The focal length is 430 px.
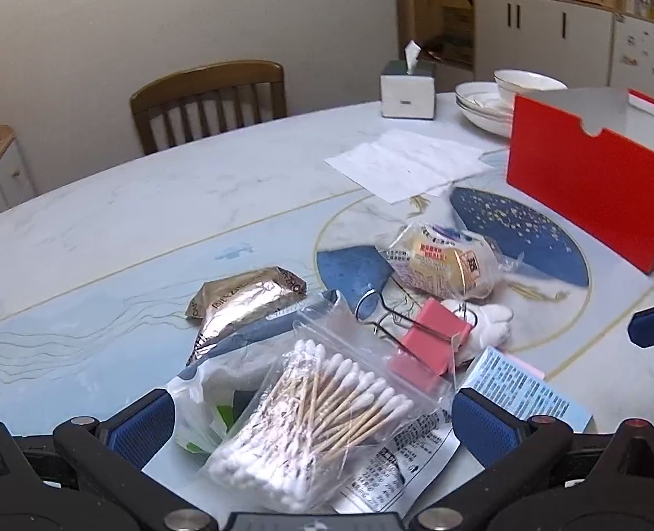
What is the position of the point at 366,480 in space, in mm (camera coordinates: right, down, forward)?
(17, 92, 169)

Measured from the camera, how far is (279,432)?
166 millimetres

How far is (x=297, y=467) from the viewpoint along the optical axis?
0.508 feet

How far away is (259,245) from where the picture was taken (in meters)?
0.398

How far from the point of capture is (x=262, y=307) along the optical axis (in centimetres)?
26.3

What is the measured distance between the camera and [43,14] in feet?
2.773

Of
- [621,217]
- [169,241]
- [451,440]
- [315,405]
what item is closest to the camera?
[315,405]

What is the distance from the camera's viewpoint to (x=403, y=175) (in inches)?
19.34

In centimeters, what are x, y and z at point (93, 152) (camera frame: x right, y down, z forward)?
(-69.2, -34.6, 112.6)

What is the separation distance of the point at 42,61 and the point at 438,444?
50.84 inches

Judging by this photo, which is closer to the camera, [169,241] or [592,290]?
[592,290]

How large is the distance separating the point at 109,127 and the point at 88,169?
14.4 cm

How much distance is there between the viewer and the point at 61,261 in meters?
0.410

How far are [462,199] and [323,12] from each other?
3.624ft

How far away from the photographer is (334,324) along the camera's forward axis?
210mm

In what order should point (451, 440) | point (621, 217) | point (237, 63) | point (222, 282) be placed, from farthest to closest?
point (237, 63) → point (621, 217) → point (222, 282) → point (451, 440)

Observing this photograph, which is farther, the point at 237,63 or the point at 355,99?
the point at 355,99

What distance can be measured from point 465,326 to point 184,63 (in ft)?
3.930

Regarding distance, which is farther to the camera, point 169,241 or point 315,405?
point 169,241

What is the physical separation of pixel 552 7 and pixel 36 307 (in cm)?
257.8

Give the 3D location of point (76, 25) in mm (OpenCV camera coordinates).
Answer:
(-682, -678, 916)

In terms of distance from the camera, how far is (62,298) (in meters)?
0.356

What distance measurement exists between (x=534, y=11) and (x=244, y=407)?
8.601 ft
